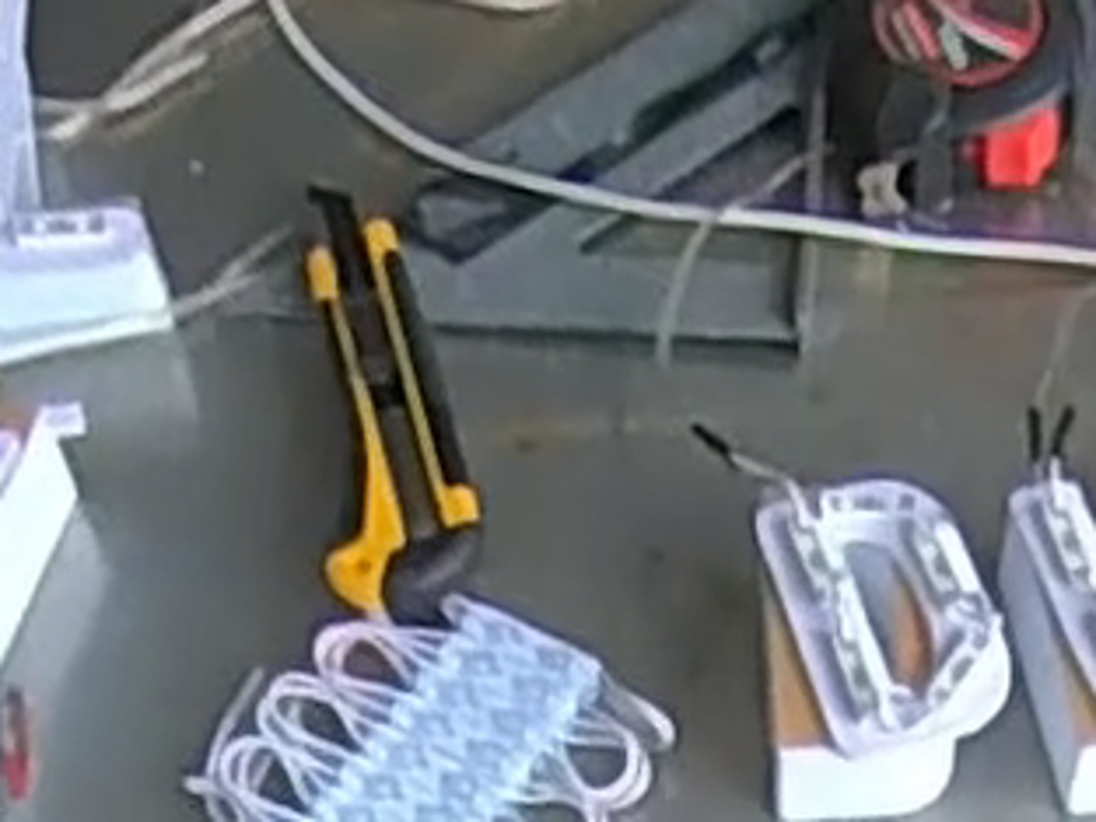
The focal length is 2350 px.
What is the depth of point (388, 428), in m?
0.68
